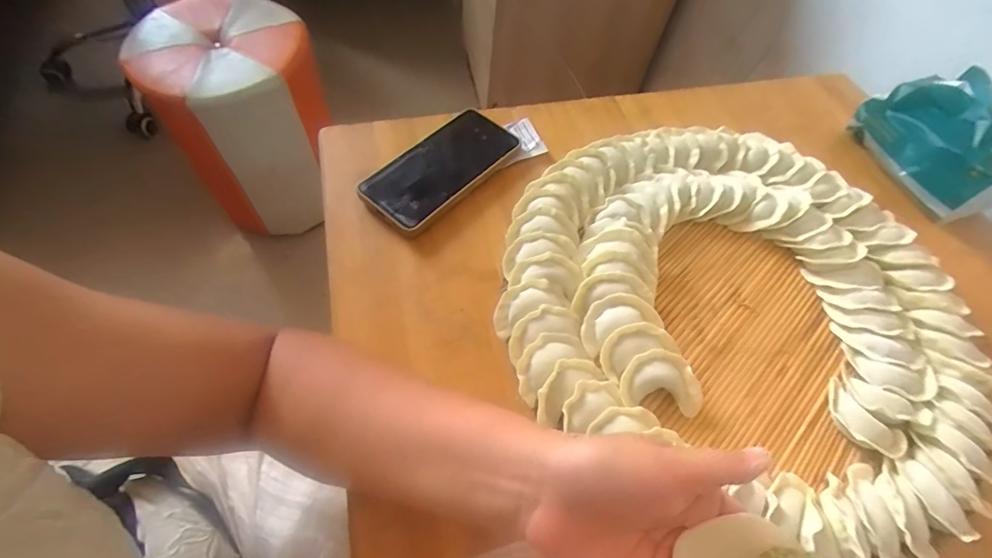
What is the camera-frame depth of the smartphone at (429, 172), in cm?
45.6
